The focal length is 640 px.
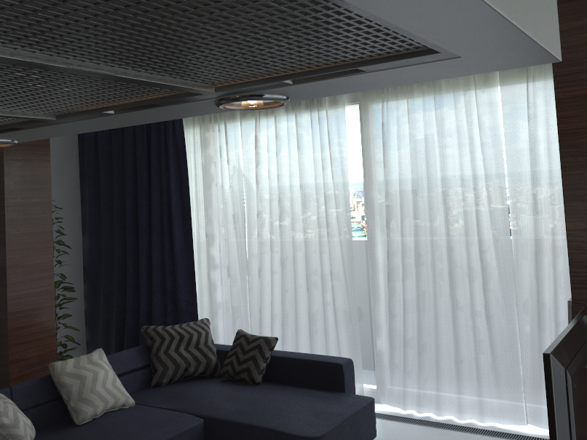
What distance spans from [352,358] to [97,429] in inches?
86.0

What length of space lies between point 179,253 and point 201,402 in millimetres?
2035

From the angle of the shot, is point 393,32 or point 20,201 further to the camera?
point 20,201

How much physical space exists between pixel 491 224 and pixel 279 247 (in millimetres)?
1953

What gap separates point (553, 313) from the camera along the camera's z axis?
4604mm

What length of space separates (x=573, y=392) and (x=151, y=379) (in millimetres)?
3965

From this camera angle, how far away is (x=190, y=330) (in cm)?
535

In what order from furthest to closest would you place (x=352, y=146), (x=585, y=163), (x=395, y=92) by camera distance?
1. (x=352, y=146)
2. (x=395, y=92)
3. (x=585, y=163)

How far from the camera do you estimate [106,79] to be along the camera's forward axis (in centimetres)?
36

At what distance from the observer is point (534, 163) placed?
4.52 m

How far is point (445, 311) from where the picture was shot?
5038 mm

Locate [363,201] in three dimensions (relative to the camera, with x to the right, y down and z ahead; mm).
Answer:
(589, -160, 5486)

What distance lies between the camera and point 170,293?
6.49m

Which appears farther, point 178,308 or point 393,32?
point 178,308

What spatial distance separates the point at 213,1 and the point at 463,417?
16.9ft

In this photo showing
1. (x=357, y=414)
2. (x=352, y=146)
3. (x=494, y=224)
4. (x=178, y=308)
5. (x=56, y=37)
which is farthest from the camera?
(x=178, y=308)

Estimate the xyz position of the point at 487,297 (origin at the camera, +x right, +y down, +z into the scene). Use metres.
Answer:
(1.40, 0.55, 4.79)

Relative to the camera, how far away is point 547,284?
4.62 metres

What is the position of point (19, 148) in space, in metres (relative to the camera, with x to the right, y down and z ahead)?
(-2.30, -0.59, 5.30)

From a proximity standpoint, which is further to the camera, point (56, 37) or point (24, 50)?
point (24, 50)

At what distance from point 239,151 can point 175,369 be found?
2.05 m

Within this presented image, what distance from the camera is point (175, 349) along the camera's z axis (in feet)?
17.1

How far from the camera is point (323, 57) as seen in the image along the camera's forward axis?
339 mm
